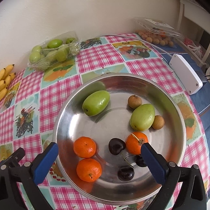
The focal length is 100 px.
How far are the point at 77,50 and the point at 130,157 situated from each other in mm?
309

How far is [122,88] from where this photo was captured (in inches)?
8.03

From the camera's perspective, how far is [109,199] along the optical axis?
3.94 inches

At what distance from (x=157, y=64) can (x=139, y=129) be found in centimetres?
20.8

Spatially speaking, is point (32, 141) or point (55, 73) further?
point (55, 73)

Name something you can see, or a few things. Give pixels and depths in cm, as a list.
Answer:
- pink-checked cloth (58,95): 22.4 cm
- round steel dish (176,113): 14.9 cm

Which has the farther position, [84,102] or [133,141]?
[84,102]

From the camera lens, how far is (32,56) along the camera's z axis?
229 millimetres

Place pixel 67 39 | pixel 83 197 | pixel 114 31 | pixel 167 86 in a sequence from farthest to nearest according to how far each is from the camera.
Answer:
pixel 114 31 → pixel 67 39 → pixel 167 86 → pixel 83 197

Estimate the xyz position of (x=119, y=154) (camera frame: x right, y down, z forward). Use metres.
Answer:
(0.026, 0.086, 0.157)

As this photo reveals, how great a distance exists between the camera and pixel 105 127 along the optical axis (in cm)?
18.1

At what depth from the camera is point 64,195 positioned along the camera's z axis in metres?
0.121

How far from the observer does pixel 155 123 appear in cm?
15.7

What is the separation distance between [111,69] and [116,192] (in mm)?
264

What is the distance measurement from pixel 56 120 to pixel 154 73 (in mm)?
249

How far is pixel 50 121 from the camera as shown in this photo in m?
0.197

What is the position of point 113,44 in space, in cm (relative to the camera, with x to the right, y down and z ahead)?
(3.3, -21.4, 30.3)

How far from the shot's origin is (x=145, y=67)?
238mm
